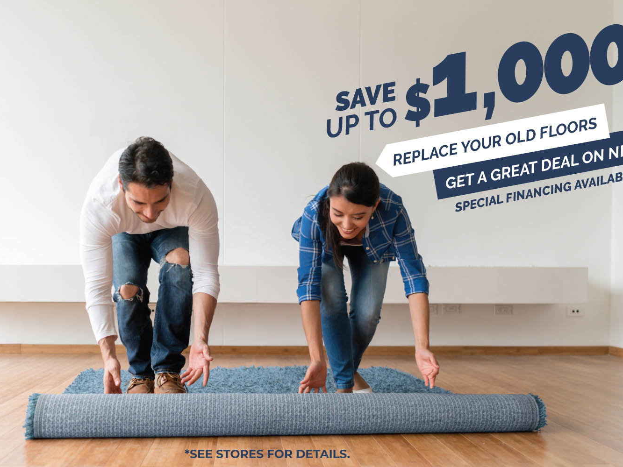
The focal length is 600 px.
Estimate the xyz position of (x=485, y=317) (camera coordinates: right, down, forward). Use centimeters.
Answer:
(113, 55, 404)

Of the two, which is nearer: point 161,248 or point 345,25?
point 161,248

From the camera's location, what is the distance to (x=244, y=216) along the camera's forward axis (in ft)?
12.7

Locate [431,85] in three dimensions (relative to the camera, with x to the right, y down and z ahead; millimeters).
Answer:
(786, -973, 4047)

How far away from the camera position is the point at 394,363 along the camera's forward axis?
3590 millimetres

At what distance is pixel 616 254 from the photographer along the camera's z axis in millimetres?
4112

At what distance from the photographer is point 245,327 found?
3848 millimetres

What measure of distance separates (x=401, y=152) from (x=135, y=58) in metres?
1.83

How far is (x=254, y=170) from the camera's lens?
3.88 meters

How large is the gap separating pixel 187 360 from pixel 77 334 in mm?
730

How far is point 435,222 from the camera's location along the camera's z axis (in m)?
4.00

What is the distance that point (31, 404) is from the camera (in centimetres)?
163

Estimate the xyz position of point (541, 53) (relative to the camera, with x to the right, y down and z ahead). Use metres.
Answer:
(1.53, -1.20, 4.15)

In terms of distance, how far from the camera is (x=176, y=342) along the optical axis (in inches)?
78.1

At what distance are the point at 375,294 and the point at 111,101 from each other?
248 cm

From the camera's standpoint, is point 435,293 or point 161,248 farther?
point 435,293

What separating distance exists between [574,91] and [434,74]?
0.95 metres

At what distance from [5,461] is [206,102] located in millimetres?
2795

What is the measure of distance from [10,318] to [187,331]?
229 centimetres

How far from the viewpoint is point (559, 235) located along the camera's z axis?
13.5 feet
